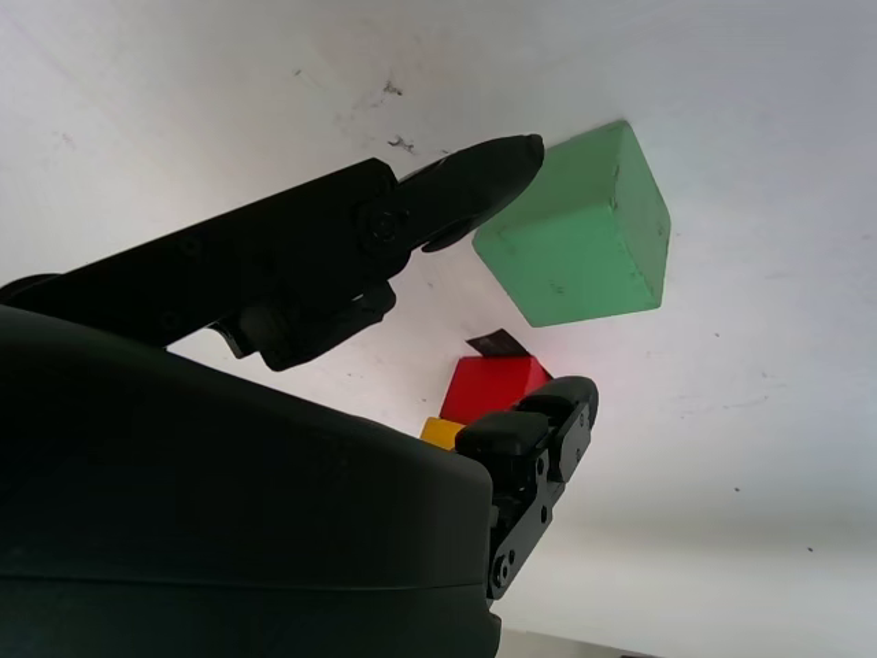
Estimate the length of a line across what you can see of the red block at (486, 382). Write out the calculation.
True span ≈ 5.6 cm
Endpoints: (445, 398), (539, 363)
Span in the image = √((539 - 445)² + (398 - 363)²) = 100 px
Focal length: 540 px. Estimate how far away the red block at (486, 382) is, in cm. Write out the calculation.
Depth = focal length × true span / span in the image = 540 × 5.6 / 100 = 30.2 cm
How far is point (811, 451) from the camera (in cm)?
28.7
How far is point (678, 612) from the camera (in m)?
0.594
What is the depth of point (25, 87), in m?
0.266
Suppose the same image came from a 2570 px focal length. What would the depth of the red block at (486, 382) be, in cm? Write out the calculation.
Depth = focal length × true span / span in the image = 2570 × 5.6 / 100 = 143.9 cm
